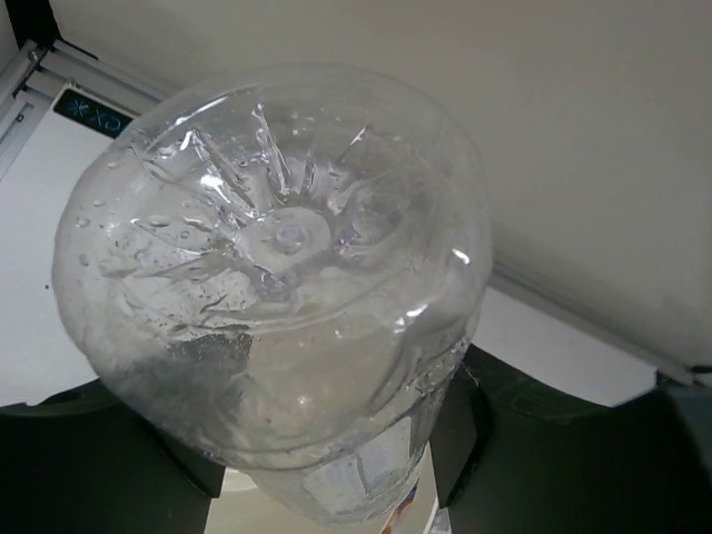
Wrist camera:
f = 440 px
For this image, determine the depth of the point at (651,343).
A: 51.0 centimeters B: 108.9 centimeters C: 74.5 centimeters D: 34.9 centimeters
C
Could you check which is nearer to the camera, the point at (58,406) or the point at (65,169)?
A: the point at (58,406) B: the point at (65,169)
A
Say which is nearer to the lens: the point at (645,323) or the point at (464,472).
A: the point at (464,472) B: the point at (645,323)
A
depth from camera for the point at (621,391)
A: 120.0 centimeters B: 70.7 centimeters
B
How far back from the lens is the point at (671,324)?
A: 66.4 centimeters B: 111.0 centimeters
A
